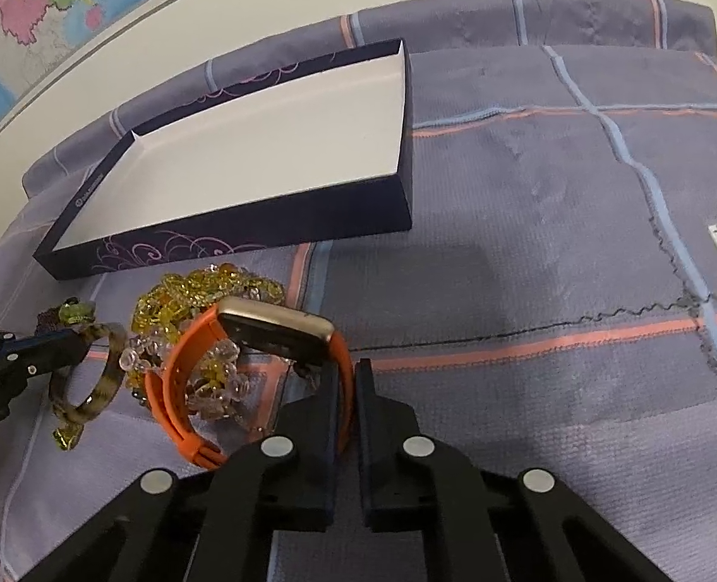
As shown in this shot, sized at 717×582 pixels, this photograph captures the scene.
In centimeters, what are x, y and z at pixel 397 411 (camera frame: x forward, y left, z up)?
(9.6, -1.0, -3.1)

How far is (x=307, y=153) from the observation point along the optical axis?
23.8 cm

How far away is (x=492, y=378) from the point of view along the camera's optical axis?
120 mm

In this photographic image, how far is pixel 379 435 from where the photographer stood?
8.7 cm

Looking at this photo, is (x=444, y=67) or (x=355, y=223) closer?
(x=355, y=223)

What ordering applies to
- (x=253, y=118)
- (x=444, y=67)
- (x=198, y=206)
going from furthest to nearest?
(x=253, y=118)
(x=444, y=67)
(x=198, y=206)

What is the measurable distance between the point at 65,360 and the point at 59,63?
1.571 ft

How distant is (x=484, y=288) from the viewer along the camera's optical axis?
142 millimetres

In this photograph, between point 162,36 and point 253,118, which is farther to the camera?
point 162,36

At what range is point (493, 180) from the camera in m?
0.17

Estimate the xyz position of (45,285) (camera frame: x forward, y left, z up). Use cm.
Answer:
(26.1, 27.6, 0.2)

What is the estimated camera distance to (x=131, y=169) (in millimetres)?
340

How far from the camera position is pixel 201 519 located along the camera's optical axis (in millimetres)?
65

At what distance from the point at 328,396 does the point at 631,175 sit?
0.17 m

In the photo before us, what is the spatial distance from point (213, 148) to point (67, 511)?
11.17 inches

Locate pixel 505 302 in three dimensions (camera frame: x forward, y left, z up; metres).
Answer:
(0.135, -0.054, -0.005)

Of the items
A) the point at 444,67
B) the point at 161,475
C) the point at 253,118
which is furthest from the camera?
the point at 253,118

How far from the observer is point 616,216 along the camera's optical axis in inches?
5.50

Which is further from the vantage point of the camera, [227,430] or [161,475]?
[227,430]

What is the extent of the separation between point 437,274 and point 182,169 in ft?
0.80

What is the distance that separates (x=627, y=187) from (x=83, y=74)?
0.61 m

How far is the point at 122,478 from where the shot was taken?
0.13 metres

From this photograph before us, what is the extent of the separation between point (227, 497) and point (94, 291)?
23.4 centimetres
